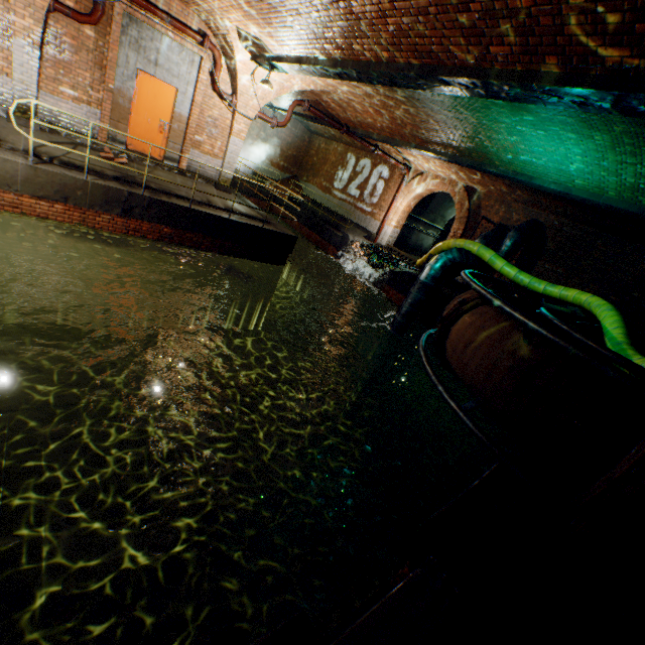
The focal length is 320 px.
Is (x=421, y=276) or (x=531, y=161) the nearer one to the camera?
(x=531, y=161)

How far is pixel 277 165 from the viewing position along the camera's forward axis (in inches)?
902

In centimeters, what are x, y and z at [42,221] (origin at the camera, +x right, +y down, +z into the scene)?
(-673, -244, 776)

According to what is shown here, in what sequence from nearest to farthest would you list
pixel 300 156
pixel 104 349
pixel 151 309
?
pixel 104 349 < pixel 151 309 < pixel 300 156

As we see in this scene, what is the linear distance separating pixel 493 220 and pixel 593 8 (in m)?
11.8

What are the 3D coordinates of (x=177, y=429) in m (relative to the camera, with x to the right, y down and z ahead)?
(-4.13, 3.07, 9.22)

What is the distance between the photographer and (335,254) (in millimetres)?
17453

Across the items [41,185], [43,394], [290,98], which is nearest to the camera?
[41,185]

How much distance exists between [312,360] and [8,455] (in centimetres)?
1037

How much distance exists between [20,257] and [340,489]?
10.4 meters

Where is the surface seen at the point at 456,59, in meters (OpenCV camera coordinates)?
(1.89, -3.72, 4.57)

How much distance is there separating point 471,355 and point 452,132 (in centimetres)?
799

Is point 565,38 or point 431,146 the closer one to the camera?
point 565,38

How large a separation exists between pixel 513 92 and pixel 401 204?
13.2 metres

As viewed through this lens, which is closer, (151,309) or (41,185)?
(41,185)

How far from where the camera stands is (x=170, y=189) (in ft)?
32.8

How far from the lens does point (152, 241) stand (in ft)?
30.9

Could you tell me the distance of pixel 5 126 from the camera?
7.89 metres

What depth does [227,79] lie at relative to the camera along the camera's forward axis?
33.5 feet

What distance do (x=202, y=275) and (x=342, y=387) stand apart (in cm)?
731

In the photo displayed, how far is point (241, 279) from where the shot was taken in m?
11.9

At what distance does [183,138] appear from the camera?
1036 centimetres

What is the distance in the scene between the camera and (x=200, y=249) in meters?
10.4
